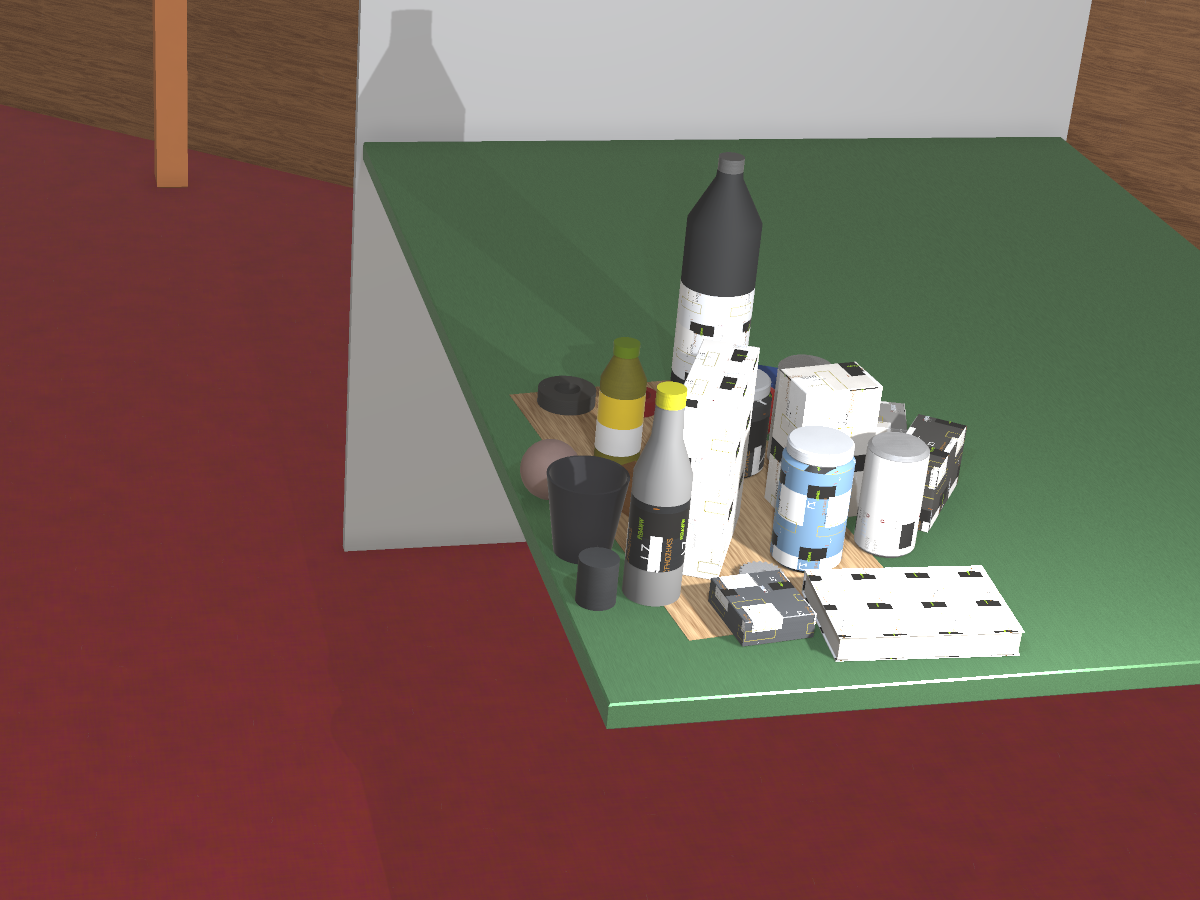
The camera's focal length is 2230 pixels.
Need the closer of the bottle at (621,404) and the spot at (469,432) to the camera.
=> the bottle at (621,404)
Need the closer of the spot at (903,645) and the spot at (951,716) to the camera.
=> the spot at (903,645)
Need the closer of the spot at (513,72) and the jar at (813,498) to the camera.
=> the jar at (813,498)
Need the closer of the spot at (786,50) and the can at (891,494) to the camera.
=> the can at (891,494)
